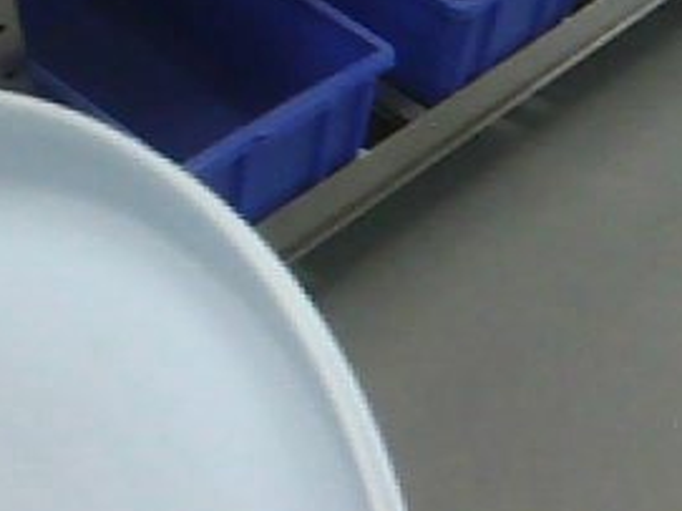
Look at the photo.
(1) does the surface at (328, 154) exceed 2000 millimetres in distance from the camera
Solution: No
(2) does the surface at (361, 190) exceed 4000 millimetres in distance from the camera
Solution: No
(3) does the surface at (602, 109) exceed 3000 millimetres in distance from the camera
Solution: No
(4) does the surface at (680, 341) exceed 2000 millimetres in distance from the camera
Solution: No
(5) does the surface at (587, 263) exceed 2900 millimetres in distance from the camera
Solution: No
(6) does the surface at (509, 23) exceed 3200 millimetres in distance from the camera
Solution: No
